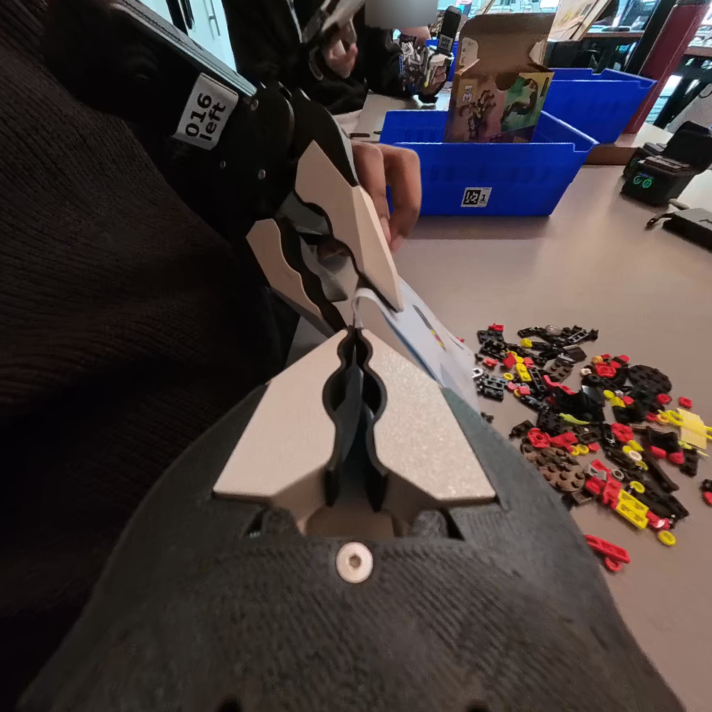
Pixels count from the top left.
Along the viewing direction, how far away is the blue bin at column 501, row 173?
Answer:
approximately 43.8 centimeters
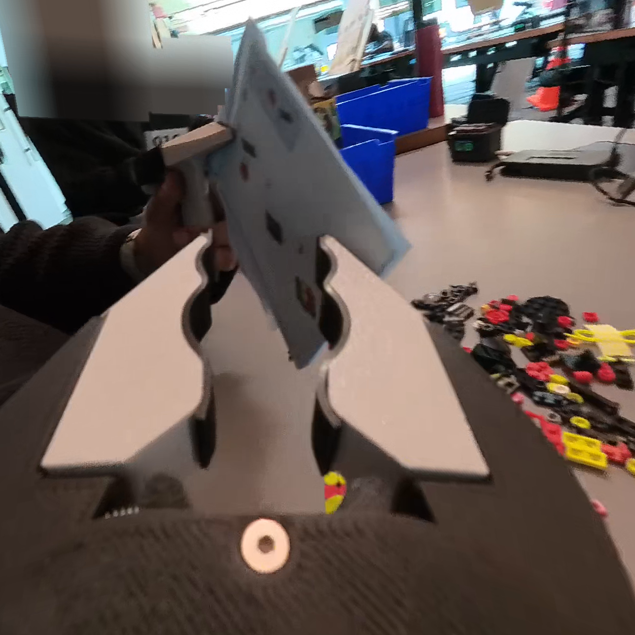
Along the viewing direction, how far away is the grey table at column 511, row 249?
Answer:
approximately 43.7 centimeters
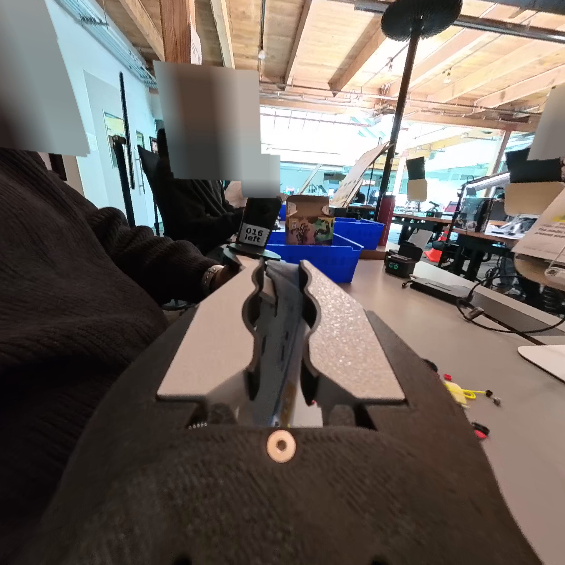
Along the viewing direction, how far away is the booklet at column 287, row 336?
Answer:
approximately 15.4 centimeters
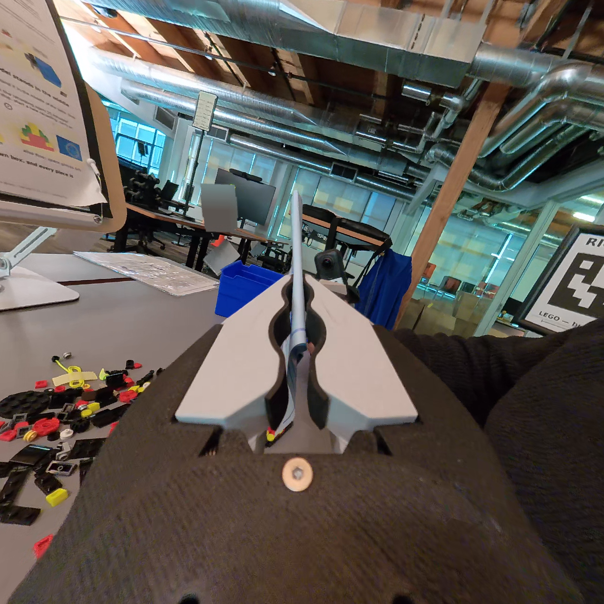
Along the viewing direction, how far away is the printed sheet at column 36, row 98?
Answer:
approximately 32.8 centimeters
